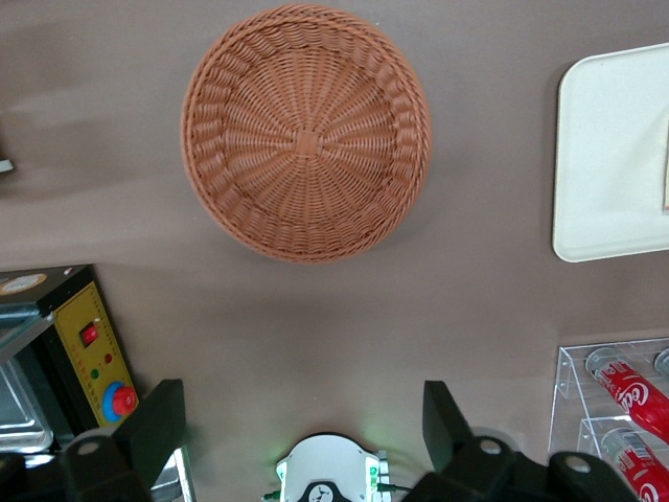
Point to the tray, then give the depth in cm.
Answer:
(612,157), 52.2 cm

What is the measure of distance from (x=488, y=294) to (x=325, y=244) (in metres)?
0.261

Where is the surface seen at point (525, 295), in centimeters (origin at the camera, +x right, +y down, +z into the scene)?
(28.1, 5.8, 60.3)

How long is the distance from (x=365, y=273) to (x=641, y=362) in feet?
1.533

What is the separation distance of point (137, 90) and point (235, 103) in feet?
0.414

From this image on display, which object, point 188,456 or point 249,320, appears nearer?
point 249,320

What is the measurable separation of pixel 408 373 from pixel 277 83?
0.477m

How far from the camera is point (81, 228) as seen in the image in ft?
1.891

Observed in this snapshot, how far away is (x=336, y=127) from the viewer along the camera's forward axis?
0.502 metres

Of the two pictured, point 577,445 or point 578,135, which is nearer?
point 578,135

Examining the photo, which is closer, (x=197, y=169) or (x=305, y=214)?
(x=197, y=169)

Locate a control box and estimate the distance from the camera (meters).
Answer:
(89, 345), 0.570 meters

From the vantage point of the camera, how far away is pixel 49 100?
0.509 metres

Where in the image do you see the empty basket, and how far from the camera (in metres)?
[305,131], 0.505 metres

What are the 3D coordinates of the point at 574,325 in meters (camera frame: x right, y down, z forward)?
(0.366, 0.107, 0.622)

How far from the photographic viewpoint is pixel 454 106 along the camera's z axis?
502 millimetres

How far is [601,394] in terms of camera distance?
661 mm

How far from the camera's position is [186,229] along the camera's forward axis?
574 mm

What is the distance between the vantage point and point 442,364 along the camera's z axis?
2.150 feet

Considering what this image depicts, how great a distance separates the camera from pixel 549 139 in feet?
1.689
